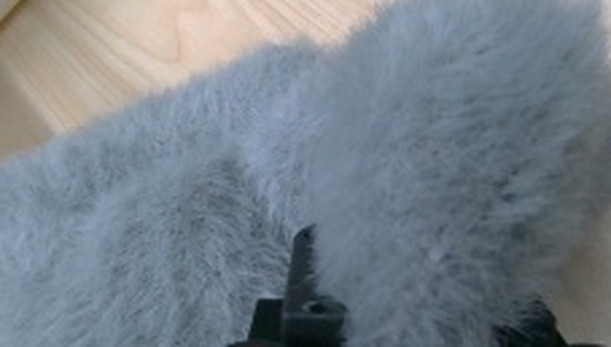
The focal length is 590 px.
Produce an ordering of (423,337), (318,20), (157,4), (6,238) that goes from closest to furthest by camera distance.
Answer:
(423,337)
(6,238)
(318,20)
(157,4)

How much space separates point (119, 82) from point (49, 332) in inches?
5.47

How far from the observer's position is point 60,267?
11.8cm

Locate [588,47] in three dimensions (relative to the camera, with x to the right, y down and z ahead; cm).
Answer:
(3.8, -1.7, 7.9)

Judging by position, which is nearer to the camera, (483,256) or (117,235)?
(483,256)

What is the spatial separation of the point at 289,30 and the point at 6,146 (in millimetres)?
125

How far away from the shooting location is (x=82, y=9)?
0.846ft

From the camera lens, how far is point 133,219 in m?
0.120

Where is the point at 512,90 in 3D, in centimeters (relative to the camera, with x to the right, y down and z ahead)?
(2.7, -1.1, 7.7)

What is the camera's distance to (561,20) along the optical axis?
0.266 feet

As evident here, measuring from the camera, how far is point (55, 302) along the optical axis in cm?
11.0

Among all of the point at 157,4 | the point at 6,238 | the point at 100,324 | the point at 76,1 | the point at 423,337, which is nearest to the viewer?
the point at 423,337

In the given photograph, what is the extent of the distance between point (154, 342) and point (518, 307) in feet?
0.196

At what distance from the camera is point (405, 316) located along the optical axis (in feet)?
0.221

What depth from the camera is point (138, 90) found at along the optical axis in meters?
0.220

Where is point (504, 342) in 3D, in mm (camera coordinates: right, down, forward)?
(24, 20, 68)

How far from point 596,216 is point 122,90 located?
16.8cm

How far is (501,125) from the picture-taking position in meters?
0.075

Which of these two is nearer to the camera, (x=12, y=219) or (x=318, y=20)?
(x=12, y=219)

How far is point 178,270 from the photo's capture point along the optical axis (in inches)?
4.15

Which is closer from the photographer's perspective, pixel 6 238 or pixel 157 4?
pixel 6 238
